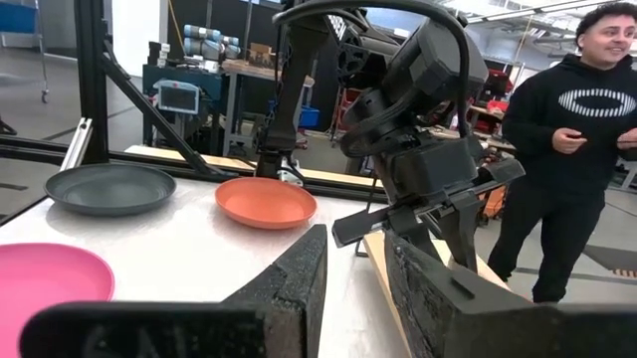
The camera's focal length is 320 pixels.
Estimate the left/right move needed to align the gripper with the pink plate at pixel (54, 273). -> Looks like 31.4 cm left.
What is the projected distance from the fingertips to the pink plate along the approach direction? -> Looks like 20.7 cm.
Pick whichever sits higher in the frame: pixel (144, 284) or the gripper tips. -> The gripper tips are higher in the frame.
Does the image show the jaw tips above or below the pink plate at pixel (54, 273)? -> The jaw tips appear above the pink plate at pixel (54, 273) in the image.
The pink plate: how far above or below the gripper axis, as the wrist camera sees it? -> Offset is 17.2 cm down.
